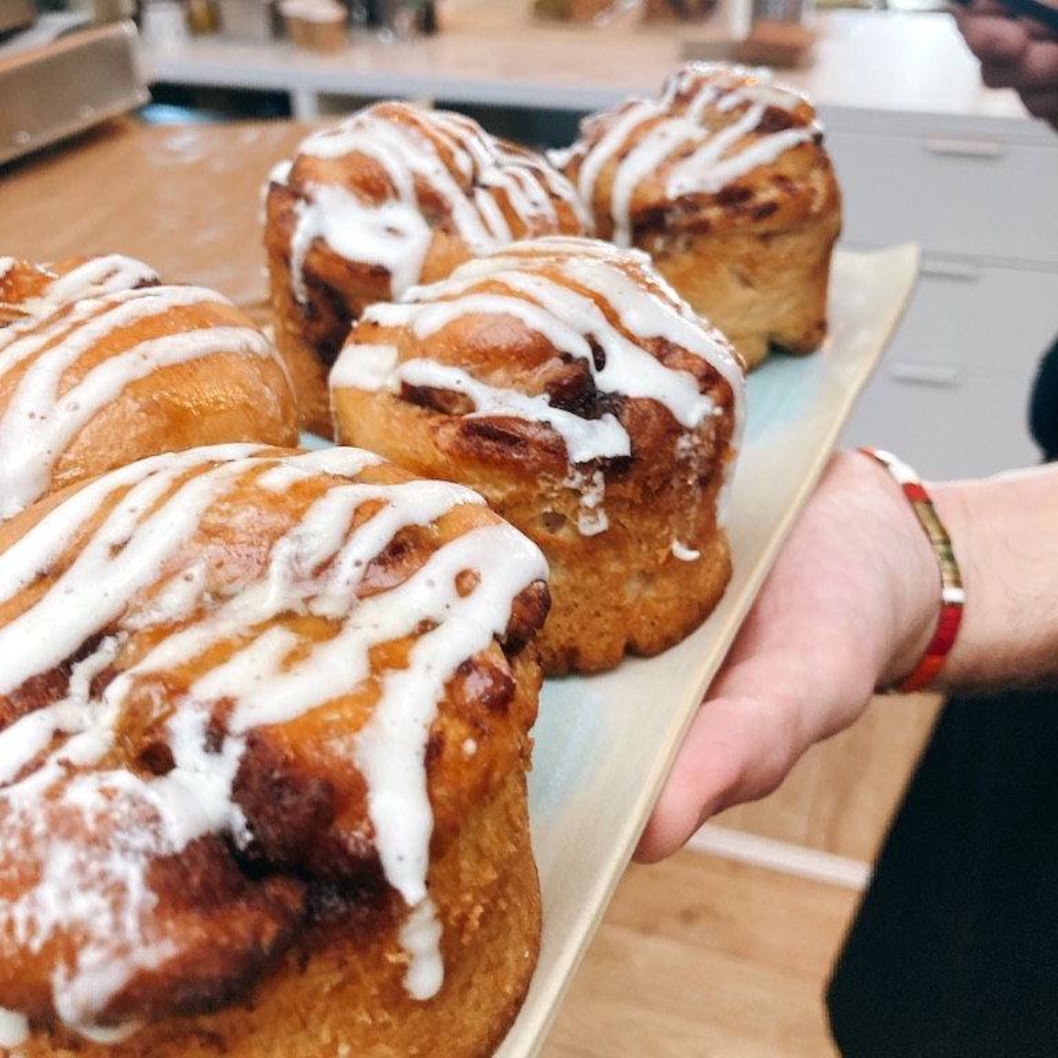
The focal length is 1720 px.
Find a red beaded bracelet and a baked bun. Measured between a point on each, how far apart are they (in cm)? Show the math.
Red beaded bracelet: pixel (945, 566), depth ≈ 45.6 cm
Baked bun: pixel (566, 427), depth ≈ 37.9 cm
Gap across the image ≈ 10.7 cm
Depth gap = 45.6 − 37.9 = 7.7 cm
Straight-line distance = √(gap across the image² + depth gap²) = √(10.7² + 7.7²) = 13.2 cm
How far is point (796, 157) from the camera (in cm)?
50.3
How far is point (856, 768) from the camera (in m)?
0.66
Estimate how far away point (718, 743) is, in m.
0.38
